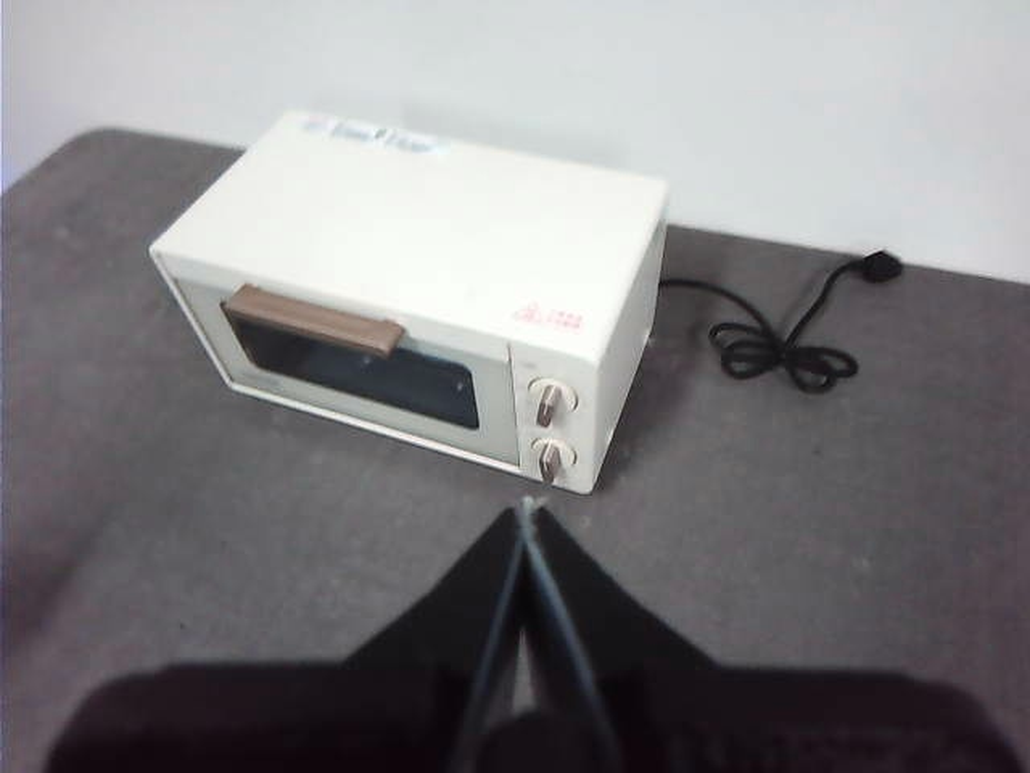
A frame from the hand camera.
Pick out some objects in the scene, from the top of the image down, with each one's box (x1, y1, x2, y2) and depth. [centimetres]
- white toaster oven: [151, 113, 666, 493]; 50.3 cm
- black power cord: [660, 251, 903, 393]; 73.0 cm

